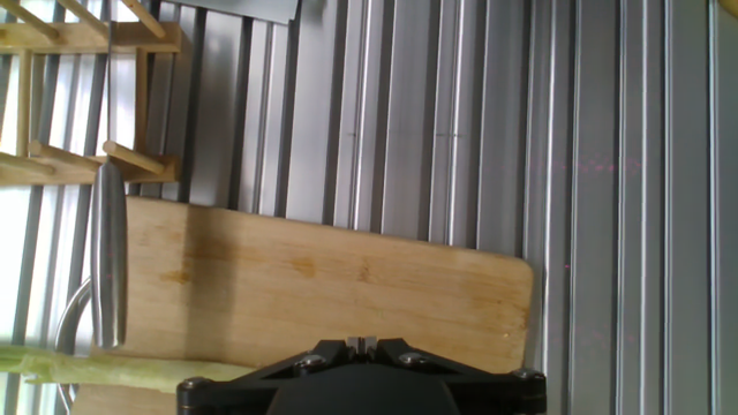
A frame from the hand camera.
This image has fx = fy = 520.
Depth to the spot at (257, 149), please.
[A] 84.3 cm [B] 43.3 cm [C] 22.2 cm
[B]
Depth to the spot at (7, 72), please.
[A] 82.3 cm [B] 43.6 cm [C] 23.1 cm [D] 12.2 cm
[B]
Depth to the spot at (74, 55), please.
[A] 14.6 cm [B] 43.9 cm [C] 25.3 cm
[B]
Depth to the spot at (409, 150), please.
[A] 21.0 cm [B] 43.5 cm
[B]
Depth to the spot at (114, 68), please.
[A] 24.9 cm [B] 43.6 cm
[B]
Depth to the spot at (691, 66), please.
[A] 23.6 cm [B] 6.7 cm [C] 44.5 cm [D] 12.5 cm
[C]
